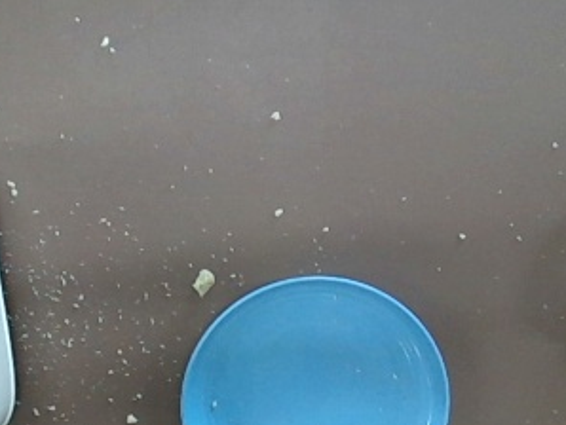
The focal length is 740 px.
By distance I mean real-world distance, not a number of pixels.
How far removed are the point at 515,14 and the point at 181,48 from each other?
23.6cm

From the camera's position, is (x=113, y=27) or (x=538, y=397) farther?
(x=538, y=397)

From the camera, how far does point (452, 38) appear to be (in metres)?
0.54

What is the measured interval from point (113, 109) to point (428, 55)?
0.23 m

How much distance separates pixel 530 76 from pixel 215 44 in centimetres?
22.5

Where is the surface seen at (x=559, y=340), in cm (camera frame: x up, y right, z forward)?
(-9.8, 20.9, 57.1)

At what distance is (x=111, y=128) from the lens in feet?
1.73

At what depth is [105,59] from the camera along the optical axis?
52.4 centimetres

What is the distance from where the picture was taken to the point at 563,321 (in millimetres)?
570

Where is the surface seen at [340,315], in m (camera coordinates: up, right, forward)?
(-0.077, 0.042, 0.544)

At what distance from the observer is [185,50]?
52.7cm

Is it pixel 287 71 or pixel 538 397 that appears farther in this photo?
pixel 538 397

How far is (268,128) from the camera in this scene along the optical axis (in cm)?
53.7

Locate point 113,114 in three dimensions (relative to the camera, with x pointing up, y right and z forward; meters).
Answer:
(0.070, -0.122, 0.528)

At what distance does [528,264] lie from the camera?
56.3cm

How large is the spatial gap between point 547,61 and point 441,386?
24.4 centimetres

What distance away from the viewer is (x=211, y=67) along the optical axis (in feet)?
1.74

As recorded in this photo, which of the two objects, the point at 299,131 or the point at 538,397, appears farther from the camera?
the point at 538,397

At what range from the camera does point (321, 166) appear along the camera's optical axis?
543 mm

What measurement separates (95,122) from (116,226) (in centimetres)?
7.7

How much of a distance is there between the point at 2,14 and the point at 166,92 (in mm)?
126
